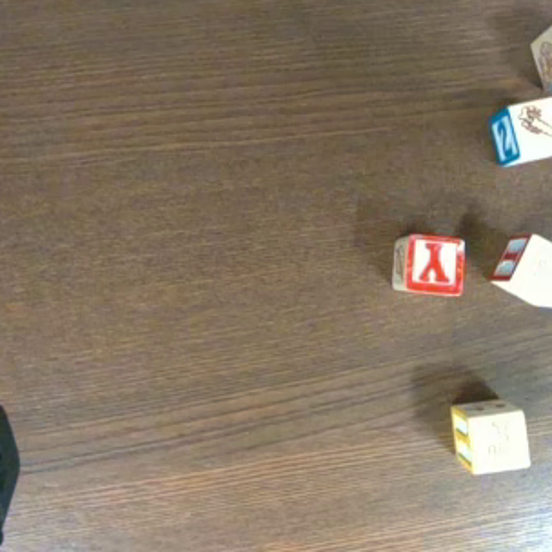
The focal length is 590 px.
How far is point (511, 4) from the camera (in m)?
0.363
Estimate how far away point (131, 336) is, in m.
0.328
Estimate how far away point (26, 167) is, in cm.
33.2
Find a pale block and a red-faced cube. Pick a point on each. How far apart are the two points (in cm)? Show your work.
Pale block: pixel (534, 273), depth ≈ 31.6 cm
Red-faced cube: pixel (429, 255), depth ≈ 31.3 cm
Gap across the image ≈ 5.8 cm
Depth gap = 31.6 − 31.3 = 0.3 cm
Distance = √(gap across the image² + depth gap²) = √(5.8² + 0.3²) = 5.8 cm
